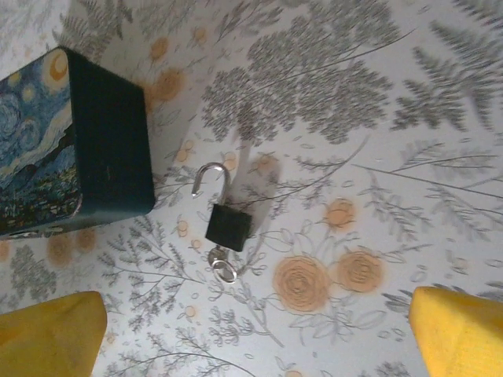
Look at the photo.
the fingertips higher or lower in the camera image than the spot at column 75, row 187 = lower
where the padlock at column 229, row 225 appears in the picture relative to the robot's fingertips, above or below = above
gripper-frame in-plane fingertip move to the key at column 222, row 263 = 2 cm left, 8 cm down
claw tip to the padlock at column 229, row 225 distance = 14 cm
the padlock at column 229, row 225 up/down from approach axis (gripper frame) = 5 cm down
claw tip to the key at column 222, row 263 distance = 15 cm
